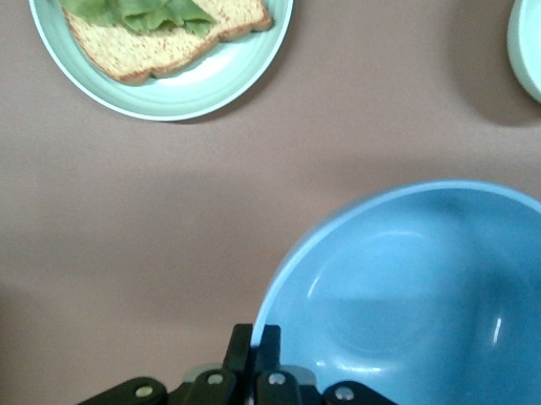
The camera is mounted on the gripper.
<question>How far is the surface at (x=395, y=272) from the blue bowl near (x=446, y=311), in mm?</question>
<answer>approx. 31 mm</answer>
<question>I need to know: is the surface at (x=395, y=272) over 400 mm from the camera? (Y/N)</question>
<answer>N</answer>
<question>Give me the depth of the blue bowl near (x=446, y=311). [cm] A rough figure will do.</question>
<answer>approx. 18 cm</answer>
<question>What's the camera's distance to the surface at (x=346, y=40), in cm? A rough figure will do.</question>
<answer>approx. 33 cm</answer>
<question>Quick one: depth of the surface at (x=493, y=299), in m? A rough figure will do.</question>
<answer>approx. 0.17 m</answer>
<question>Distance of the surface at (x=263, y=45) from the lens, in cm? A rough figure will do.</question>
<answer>approx. 32 cm</answer>
